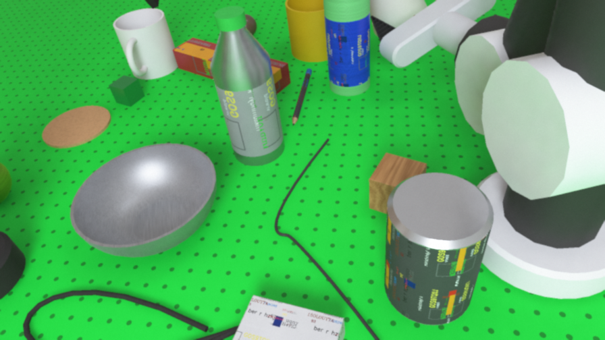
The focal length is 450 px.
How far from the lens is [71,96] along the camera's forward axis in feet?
2.325

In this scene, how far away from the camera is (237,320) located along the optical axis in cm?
39.0

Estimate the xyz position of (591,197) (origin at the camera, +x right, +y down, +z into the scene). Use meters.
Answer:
(0.213, 0.021, 0.328)

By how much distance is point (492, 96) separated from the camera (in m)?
0.344

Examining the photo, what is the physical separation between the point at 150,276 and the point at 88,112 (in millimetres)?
337

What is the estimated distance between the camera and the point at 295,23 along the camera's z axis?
67.5 cm

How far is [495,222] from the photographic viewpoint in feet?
1.299

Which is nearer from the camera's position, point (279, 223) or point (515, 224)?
point (515, 224)

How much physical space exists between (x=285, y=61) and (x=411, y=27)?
0.759 ft

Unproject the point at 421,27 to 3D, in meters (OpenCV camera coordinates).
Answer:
(0.146, -0.175, 0.548)

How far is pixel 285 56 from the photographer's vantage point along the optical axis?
2.397 feet

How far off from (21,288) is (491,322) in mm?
439

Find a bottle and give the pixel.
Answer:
(246,90)

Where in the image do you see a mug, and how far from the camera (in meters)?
(146, 43), 0.682 meters

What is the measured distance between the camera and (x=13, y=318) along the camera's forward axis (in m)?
0.416

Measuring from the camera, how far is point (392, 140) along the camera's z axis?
1.793 ft

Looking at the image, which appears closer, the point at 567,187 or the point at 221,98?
the point at 567,187

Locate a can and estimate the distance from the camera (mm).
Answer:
[435, 246], 297 mm

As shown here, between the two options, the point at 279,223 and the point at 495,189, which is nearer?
the point at 495,189

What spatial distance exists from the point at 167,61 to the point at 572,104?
1.976 feet

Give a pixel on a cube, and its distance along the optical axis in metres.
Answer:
(127, 90), 0.653 metres
